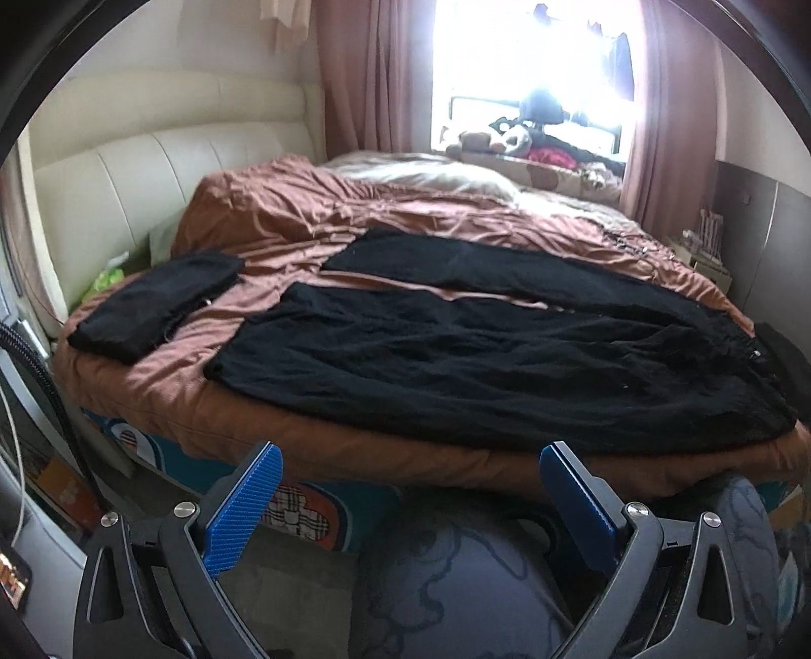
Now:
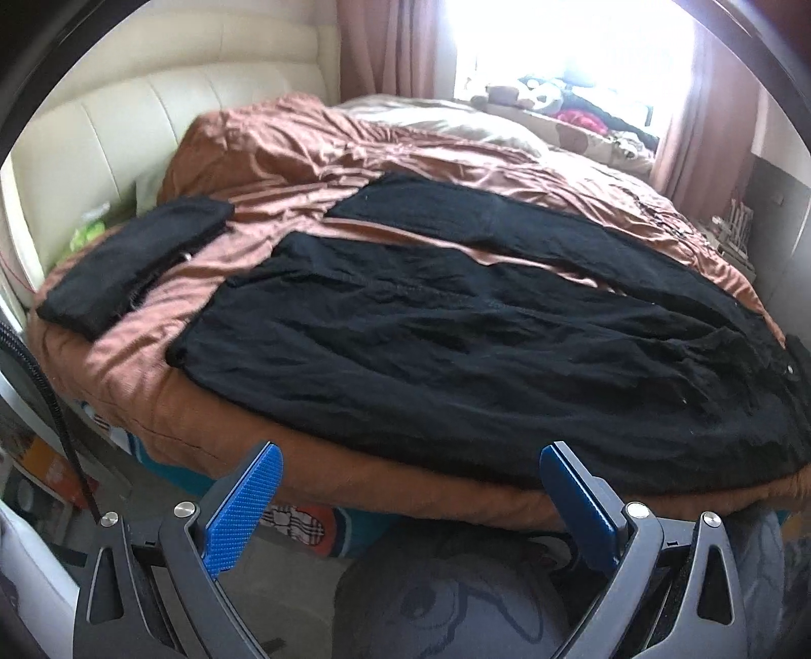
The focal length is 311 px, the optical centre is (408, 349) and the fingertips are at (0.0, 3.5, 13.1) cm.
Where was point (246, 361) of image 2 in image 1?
[268, 373]
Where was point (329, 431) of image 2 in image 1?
[331, 413]
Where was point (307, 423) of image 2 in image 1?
[315, 409]
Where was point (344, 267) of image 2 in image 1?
[338, 309]
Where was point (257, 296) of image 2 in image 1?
[272, 331]
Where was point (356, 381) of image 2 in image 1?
[349, 382]
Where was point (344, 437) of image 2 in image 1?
[342, 416]
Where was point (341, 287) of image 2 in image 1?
[337, 323]
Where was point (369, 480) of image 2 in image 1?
[360, 445]
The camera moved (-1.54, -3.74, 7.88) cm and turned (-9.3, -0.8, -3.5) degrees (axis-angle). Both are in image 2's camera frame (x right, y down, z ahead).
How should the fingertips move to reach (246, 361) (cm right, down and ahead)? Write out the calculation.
Same point in image 1: (268, 373)
Lens distortion: large, but it has little effect on this depth
Corrected for the turn = (268, 373) rotated by (9.3, 0.8, 3.5) degrees = (273, 314)
Parallax in y = 314 - 361 = -47 px
Pixels from centre = 314 - 349 = -35 px
Depth = (focal length * move down - pixels from centre * move ahead) / parallax = (311 * (-3.74) - (-35) * 7.88) / (-47) = (-1163.14 - (-275.8)) / (-47) = -887.34 / (-47) = 18.9 cm
Right of the camera: about -10.9 cm
Down from the camera: about 0.8 cm
Offset = (right, down, depth) - fingertips = (-10.9, 0.8, 18.9) - (0.0, 3.5, 13.1) = (-10.9, -2.7, 5.8) cm
Would closing now pinch that exact spot? no
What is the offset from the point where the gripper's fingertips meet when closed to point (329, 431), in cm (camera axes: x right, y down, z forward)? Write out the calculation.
Same point in image 1: (331, 413)
Lens distortion: small
Corrected for the turn = (331, 413) rotated by (9.3, 0.8, 3.5) degrees = (335, 357)
Parallax in y = 357 - 431 = -74 px
Pixels from centre = 357 - 349 = 8 px
Depth = (focal length * move down - pixels from centre * move ahead) / parallax = (311 * (-3.74) - 8 * 7.88) / (-74) = (-1163.14 - 63.04) / (-74) = -1226.18 / (-74) = 16.6 cm
Right of the camera: about -4.4 cm
Down from the camera: about 4.6 cm
Offset = (right, down, depth) - fingertips = (-4.4, 4.6, 16.6) - (0.0, 3.5, 13.1) = (-4.4, 1.1, 3.5) cm
Would closing now pinch that exact spot? no
